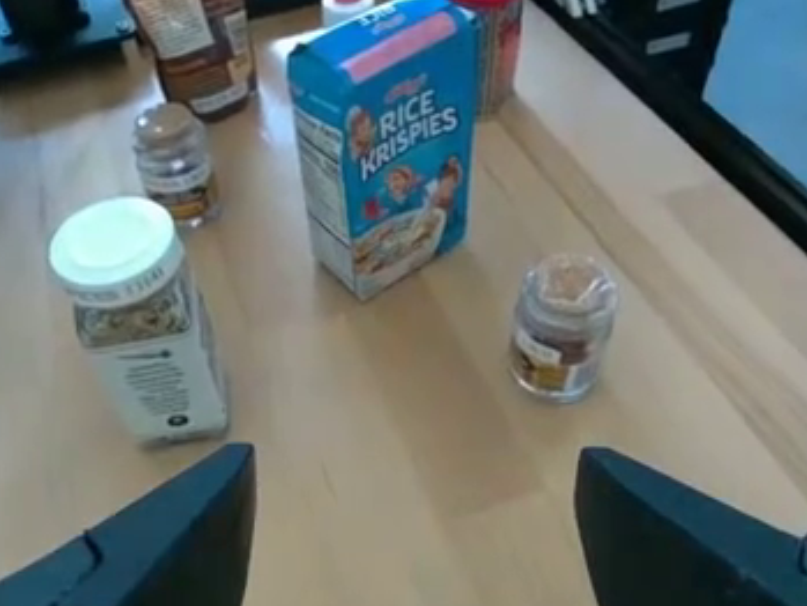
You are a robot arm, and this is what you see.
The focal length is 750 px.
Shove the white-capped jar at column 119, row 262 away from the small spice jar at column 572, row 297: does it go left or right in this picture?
left

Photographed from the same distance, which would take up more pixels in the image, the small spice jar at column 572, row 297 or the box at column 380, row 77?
the box

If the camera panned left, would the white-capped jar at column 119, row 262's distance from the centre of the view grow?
no

